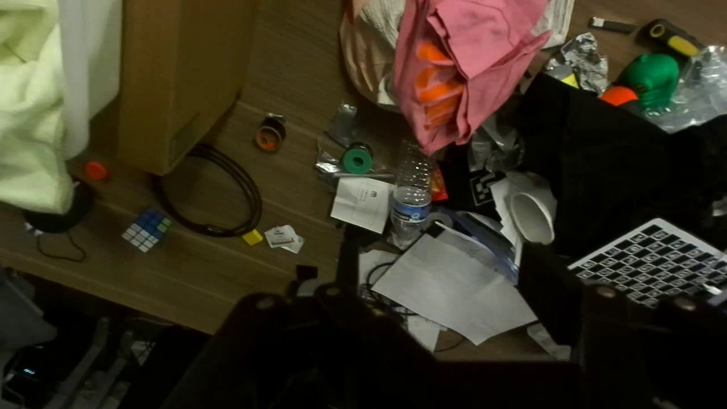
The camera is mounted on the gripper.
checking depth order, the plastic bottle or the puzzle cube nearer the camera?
the plastic bottle
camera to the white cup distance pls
64.9 cm
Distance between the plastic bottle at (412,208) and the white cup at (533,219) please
19.0 cm
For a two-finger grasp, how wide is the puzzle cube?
8.2 cm
